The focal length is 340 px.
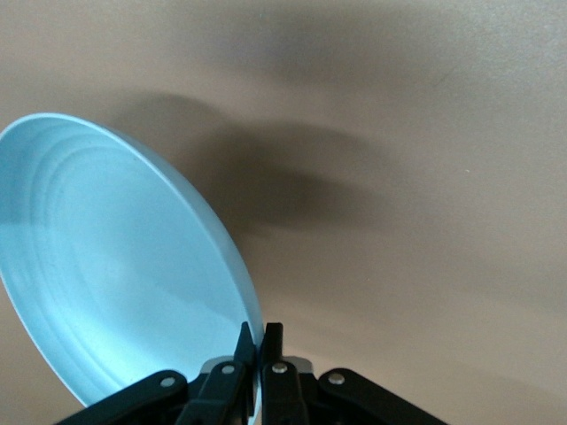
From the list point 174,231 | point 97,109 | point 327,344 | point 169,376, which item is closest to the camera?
point 169,376

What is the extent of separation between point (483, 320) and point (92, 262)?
10.48 inches

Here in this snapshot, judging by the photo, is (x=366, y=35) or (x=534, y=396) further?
(x=534, y=396)

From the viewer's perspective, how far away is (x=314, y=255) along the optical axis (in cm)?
26.2

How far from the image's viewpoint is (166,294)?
0.632 ft

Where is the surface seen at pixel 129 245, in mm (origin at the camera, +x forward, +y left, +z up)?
(189, 86, -18)

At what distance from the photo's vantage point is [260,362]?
13.6cm

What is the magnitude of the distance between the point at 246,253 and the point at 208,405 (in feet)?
0.626

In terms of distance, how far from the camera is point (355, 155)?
217 millimetres

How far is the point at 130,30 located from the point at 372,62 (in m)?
0.157

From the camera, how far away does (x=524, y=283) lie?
22.4cm

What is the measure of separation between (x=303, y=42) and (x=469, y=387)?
0.955ft

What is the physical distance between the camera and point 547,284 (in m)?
0.219

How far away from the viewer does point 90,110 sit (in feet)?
0.857

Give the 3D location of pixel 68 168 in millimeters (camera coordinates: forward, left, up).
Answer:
(176, 112, 23)

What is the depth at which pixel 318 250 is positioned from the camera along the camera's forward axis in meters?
0.259
